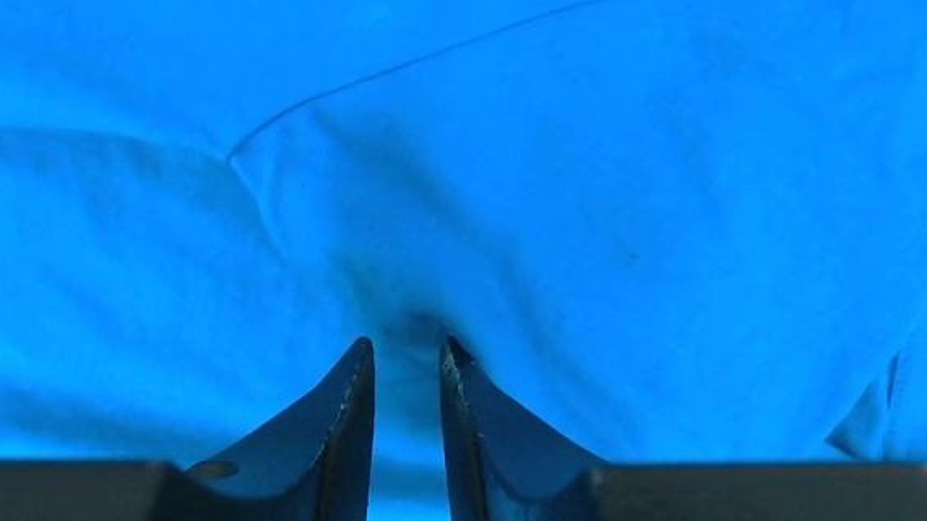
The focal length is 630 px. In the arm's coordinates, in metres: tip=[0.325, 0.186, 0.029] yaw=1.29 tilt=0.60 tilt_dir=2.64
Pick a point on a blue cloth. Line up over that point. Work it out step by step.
Blue cloth: pixel (607, 137)
Spot straight below the gripper: (403, 350)
Error right in the picture ~ 0.047 m
Error up in the picture ~ 0.051 m
Picture right, in the arm's axes = (cos(yaw), sin(yaw)) = (cos(1.29), sin(1.29)) = (0.277, 0.961)
Picture up, in the arm's axes = (-sin(yaw), cos(yaw)) = (-0.961, 0.277)
Move = error right * picture right + error up * picture up = 0.047 * (0.277, 0.961) + 0.051 * (-0.961, 0.277) = (-0.036, 0.059) m
Target = tip + move = (0.325, 0.186) + (-0.036, 0.059) = (0.289, 0.245) m
Length of the move = sqrt((-0.036)**2 + 0.059**2) = 0.069 m
Lined up before moving (within 0.02 m)? 0.069 >= 0.02, so no
